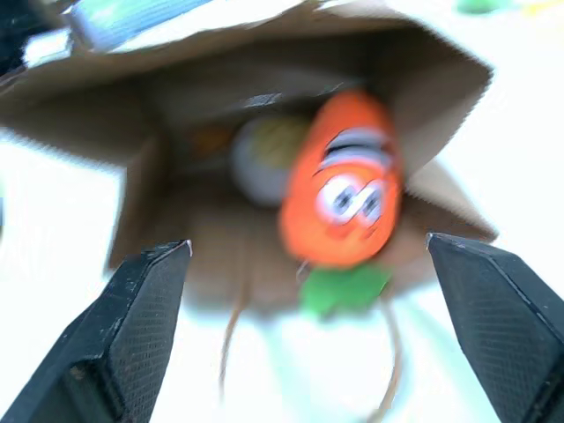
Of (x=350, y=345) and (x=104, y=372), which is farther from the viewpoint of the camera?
(x=350, y=345)

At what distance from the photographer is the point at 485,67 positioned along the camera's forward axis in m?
0.138

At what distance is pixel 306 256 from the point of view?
0.595ft

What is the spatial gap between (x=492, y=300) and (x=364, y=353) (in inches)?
4.81

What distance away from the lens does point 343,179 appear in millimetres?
168

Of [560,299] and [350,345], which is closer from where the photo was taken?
[560,299]

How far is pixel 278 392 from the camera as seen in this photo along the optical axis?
0.179 meters

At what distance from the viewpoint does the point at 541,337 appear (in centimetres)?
6.0

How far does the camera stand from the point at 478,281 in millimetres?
78

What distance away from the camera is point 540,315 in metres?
0.060

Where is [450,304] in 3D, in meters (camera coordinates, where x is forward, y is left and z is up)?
(0.092, -0.046, -0.025)

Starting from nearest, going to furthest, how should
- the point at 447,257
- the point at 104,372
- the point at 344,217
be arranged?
the point at 104,372 → the point at 447,257 → the point at 344,217

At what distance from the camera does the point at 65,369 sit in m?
0.054

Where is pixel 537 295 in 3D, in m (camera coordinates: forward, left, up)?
(0.064, -0.049, -0.016)

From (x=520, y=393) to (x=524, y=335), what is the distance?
0.039 ft

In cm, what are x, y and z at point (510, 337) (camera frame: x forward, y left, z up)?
(6.7, -4.6, -2.5)

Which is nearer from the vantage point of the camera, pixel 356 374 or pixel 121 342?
pixel 121 342

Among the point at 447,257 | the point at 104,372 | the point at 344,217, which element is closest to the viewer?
the point at 104,372

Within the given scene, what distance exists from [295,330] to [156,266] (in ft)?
0.446

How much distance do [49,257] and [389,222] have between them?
10.82 inches

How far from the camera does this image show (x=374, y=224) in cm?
17.1

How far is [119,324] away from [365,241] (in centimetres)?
13.2

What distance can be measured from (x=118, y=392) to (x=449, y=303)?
0.266 feet
